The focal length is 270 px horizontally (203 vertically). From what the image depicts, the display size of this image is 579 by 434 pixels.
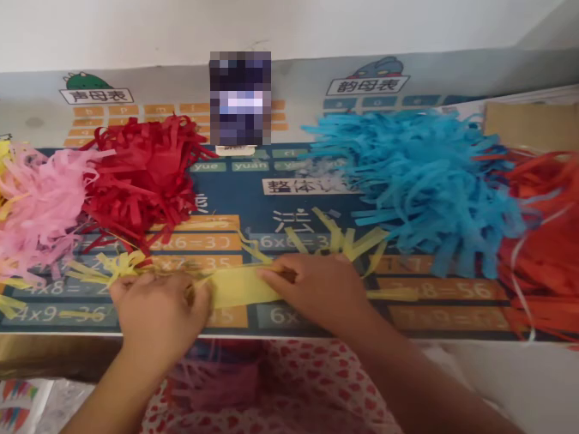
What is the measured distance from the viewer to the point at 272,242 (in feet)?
1.252

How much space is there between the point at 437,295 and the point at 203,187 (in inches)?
13.54

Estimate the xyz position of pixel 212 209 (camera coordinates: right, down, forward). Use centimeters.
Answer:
(-11.2, -1.4, 38.7)

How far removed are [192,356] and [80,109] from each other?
24.31 inches

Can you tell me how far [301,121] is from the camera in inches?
20.37

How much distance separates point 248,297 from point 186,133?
344 millimetres

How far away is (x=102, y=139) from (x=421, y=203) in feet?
1.634

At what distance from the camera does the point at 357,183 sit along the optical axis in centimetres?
46.2

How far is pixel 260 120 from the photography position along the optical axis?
440mm

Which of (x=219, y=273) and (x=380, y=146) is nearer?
(x=219, y=273)

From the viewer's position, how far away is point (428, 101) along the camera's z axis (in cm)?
57.8

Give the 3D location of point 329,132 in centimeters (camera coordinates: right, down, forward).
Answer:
(6.4, -19.4, 49.7)

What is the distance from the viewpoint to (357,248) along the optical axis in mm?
403

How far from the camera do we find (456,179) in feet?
1.399

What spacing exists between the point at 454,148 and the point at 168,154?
422 mm

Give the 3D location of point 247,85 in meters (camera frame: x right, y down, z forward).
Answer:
(-0.055, -0.239, 0.354)

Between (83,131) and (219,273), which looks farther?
(83,131)

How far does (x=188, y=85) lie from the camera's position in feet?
1.396

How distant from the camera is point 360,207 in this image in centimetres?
44.0

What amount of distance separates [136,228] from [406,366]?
1.041 ft

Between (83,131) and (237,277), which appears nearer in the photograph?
(237,277)
